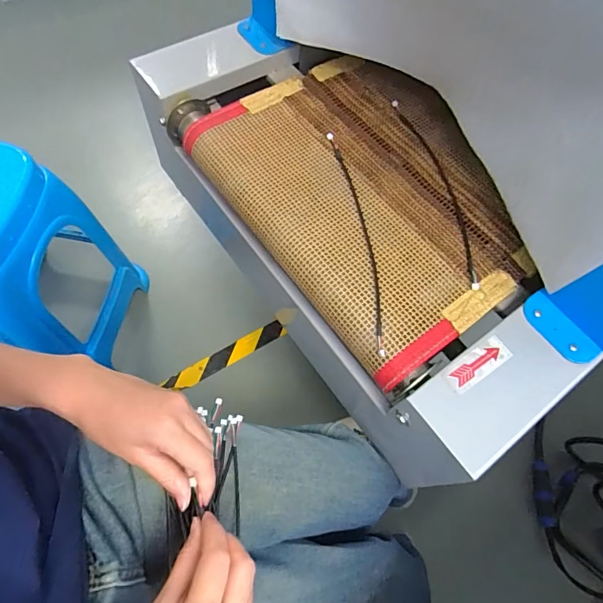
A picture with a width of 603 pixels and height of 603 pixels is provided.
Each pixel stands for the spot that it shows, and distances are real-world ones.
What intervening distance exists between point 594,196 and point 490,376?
179mm

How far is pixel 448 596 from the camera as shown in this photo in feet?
2.962

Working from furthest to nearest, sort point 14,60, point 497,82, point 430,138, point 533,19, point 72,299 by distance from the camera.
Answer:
1. point 14,60
2. point 72,299
3. point 430,138
4. point 497,82
5. point 533,19

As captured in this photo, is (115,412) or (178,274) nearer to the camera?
(115,412)

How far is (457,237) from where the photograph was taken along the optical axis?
0.468 metres

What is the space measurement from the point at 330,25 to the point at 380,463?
53.5 centimetres

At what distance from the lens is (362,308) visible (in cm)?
42.5

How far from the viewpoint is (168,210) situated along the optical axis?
119.1cm

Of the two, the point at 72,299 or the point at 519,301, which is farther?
the point at 72,299

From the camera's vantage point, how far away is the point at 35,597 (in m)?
0.273

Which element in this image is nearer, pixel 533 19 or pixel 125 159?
pixel 533 19

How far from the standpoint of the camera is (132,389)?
11.93 inches

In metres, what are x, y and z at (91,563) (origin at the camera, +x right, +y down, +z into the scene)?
(-0.171, 0.213, 0.339)

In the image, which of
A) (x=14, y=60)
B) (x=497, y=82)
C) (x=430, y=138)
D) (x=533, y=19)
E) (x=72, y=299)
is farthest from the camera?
(x=14, y=60)

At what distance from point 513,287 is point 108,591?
464mm

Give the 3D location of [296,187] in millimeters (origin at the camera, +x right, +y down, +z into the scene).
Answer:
(-6, -135, 495)

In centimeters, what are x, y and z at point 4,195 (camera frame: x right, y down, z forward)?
(-46.8, -16.7, 65.8)

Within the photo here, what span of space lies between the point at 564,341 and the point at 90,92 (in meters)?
1.829

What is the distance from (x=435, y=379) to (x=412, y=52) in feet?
1.236

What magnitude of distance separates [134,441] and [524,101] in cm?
45.1

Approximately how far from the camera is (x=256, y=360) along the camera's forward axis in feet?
3.252

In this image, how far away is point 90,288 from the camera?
1.090 meters

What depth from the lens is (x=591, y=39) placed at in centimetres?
31.3
